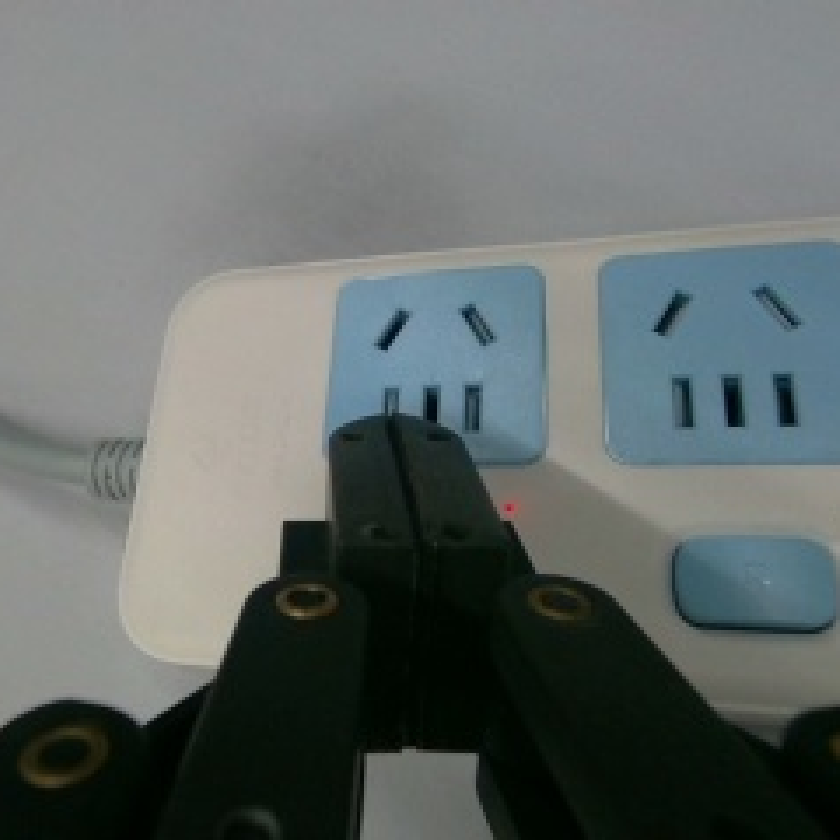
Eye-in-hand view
The blue push button at pixel <754, 582> — how wide is it in reality? No need to be exact. 1 cm
For my depth test, please say which of the blue push button at pixel <754, 582> and the strip at pixel <246, 435> is the farther object. the strip
How far is the end socket at pixel <442, 334> from me, looking through this camera? No need to be exact. 12 cm
In three-dimensional space, how far apart are the blue push button at pixel <754, 582> and the strip at pixel <246, 435>? No need to be exact. 7 cm
